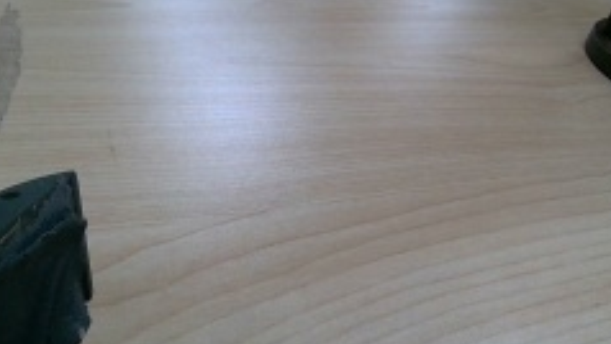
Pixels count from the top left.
How far back from the lens is the spot at pixel column 468, row 250? Answer in a sentence.
From where the picture was taken, the spot at pixel column 468, row 250 is about 184 millimeters away.
For the spot at pixel column 581, row 178 and the spot at pixel column 607, row 245, how much farther from the camera is the first? Answer in a sentence.
The offset in depth of the spot at pixel column 581, row 178 relative to the spot at pixel column 607, row 245 is 31 millimeters.
Compare the depth of the spot at pixel column 96, row 3 and the spot at pixel column 86, row 193; which is closer to the camera? Answer in a sentence.
Comparing the spot at pixel column 96, row 3 and the spot at pixel column 86, row 193, the smaller distance from the camera belongs to the spot at pixel column 86, row 193.
Tell me the distance from the viewpoint to the spot at pixel column 553, row 209. Answer in a sentence.
As far as I can tell, the spot at pixel column 553, row 209 is 210 millimeters from the camera.
Say the depth of the spot at pixel column 422, row 14. Answer in a sentence.
The distance from the camera to the spot at pixel column 422, row 14 comes out to 332 millimeters.
